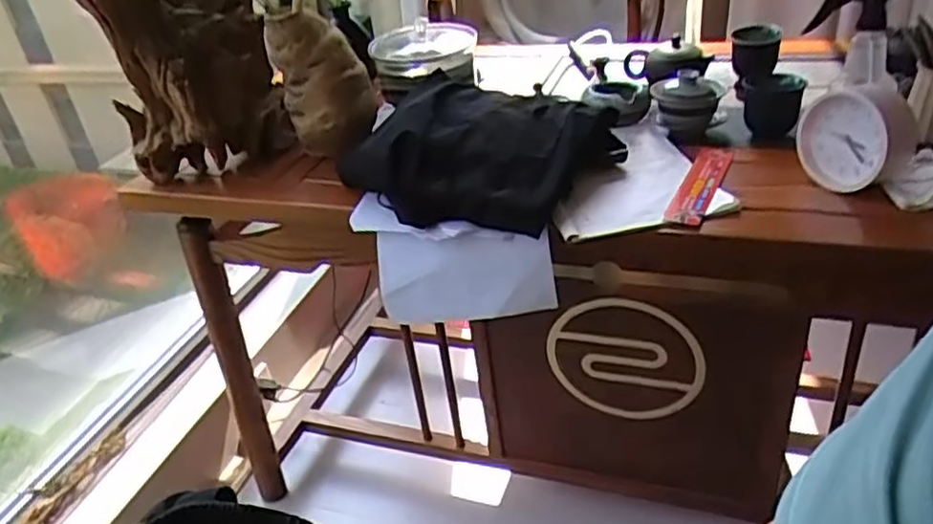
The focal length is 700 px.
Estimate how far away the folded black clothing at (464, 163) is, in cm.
87.7
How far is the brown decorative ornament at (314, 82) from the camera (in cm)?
95.0
